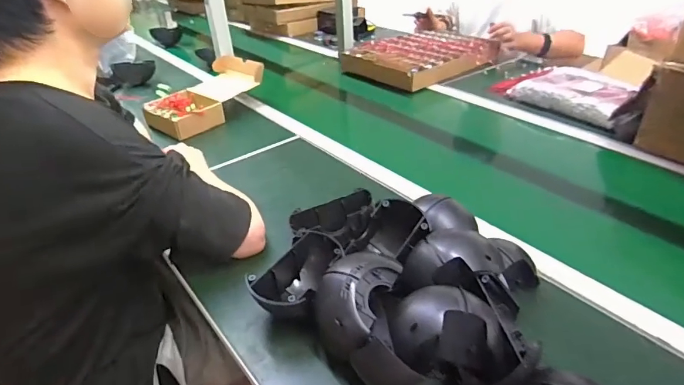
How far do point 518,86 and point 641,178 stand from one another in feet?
1.18

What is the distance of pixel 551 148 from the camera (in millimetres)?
1186

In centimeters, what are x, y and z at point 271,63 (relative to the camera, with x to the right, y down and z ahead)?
(-28.7, -52.3, 177.0)

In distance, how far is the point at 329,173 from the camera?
0.88 meters

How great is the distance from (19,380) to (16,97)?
43.2 cm

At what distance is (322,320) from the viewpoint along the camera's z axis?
20.29 inches

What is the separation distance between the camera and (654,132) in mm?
901

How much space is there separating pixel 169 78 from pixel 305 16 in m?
0.67

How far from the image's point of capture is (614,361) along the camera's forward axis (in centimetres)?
49.8

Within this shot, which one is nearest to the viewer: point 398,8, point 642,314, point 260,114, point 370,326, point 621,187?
point 370,326

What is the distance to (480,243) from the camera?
568 millimetres

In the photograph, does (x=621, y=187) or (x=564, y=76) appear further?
(x=564, y=76)

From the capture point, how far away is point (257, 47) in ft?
6.25

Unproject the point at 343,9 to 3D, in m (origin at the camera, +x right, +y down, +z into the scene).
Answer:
(0.005, -0.597, 1.423)

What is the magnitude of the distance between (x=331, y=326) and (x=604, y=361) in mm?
316

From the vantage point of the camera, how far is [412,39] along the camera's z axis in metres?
1.51

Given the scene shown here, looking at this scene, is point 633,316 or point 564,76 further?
point 564,76

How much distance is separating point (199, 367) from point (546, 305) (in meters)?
0.58

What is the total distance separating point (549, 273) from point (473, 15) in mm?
1347

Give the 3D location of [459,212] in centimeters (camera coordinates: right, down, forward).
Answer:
(18.3, 3.2, 68.2)

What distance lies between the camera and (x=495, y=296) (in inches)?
19.96

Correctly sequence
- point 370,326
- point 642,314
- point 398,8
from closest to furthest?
1. point 370,326
2. point 642,314
3. point 398,8

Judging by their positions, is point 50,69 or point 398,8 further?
point 398,8
